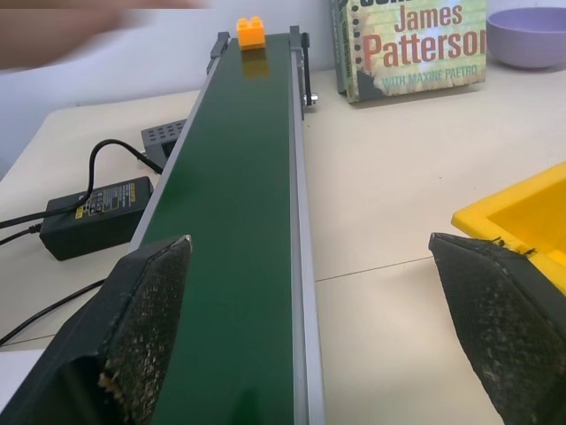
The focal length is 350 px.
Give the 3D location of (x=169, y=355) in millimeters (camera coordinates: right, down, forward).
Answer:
(-27, 34, 82)

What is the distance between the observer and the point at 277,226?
19.3 centimetres

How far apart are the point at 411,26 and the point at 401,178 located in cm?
21.5

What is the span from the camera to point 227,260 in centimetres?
17.7

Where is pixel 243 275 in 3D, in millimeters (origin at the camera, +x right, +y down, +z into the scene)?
(-19, 30, 168)

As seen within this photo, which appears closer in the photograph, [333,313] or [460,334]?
[460,334]

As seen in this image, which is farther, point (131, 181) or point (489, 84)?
point (489, 84)

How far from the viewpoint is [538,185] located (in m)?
0.18

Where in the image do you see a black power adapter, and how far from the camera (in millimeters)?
[93, 213], 293 millimeters

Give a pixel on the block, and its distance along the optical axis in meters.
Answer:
[252,33], 0.434 meters

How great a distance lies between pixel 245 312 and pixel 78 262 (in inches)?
8.40

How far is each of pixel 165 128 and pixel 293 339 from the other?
0.32 meters

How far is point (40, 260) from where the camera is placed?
302 millimetres

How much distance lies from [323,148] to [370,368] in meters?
0.25

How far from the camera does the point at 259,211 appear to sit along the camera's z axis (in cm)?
20.4

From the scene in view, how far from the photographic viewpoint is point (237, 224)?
0.20 meters

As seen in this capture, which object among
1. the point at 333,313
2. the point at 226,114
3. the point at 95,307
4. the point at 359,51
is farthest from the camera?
the point at 359,51

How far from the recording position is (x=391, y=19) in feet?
1.36

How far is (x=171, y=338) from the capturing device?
83 mm
